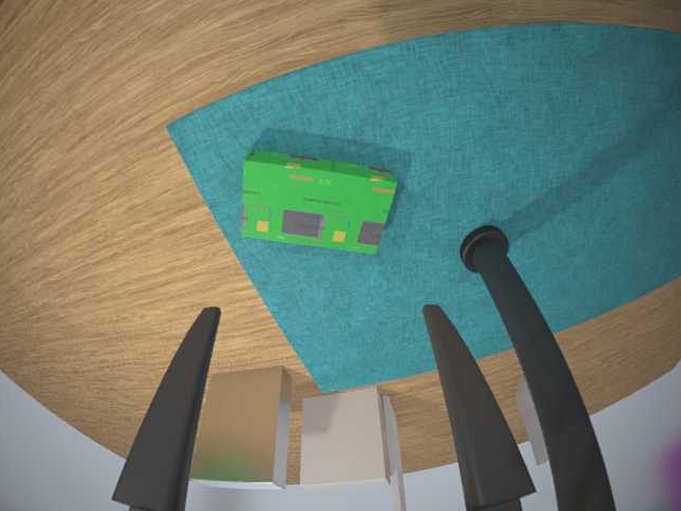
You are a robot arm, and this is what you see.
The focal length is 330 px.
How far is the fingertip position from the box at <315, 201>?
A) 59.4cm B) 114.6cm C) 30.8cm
C

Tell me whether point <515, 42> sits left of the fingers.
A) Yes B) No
B

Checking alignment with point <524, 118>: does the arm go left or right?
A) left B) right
B

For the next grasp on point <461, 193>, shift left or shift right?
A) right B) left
A

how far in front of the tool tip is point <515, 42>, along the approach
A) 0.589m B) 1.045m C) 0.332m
C

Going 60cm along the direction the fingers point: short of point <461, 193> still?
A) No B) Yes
A

